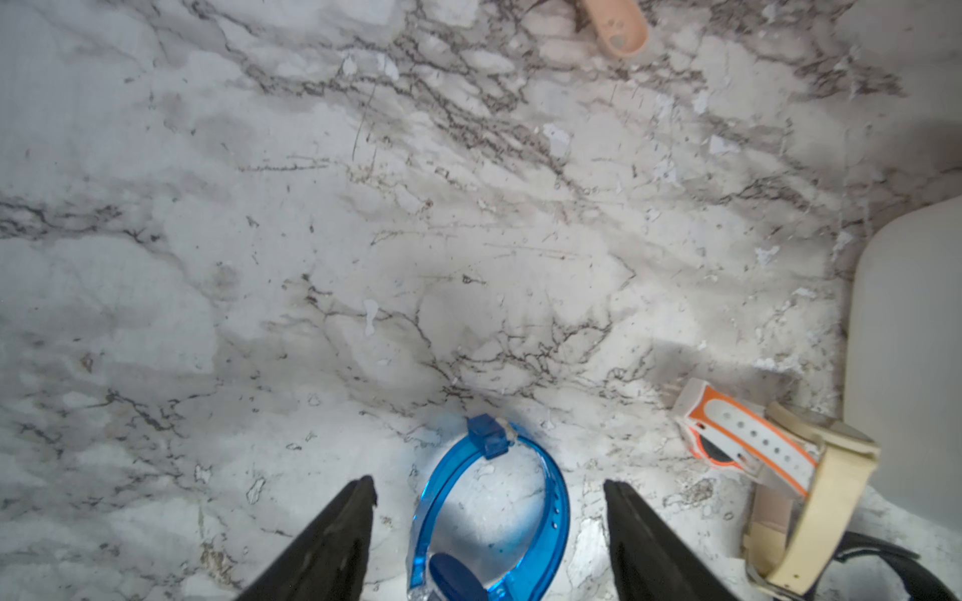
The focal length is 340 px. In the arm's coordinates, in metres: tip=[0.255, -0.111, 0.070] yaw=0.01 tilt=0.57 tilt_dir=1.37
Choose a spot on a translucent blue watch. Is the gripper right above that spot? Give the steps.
Translucent blue watch: at (553, 498)
Spot straight below the gripper: (471, 447)
Offset right in the image ≈ 0.039 m
Offset up in the image ≈ -0.026 m
Image right, in the arm's axes = (cos(yaw), sin(yaw)) = (cos(0.01), sin(0.01)) = (1.000, 0.010)
Image up, in the arm's axes = (-sin(yaw), cos(yaw)) = (-0.010, 1.000)
Move = offset right × image right + offset up × image up = 0.039 × (1.000, 0.010) + (-0.026) × (-0.010, 1.000) = (0.039, -0.026) m
Target = tip + move = (0.255, -0.111) + (0.039, -0.026) = (0.294, -0.137) m
Length of the move = √(0.039² + (-0.026)²) = 0.047 m
Lined up (within 0.02 m)? 0.047 ≥ 0.02, so no
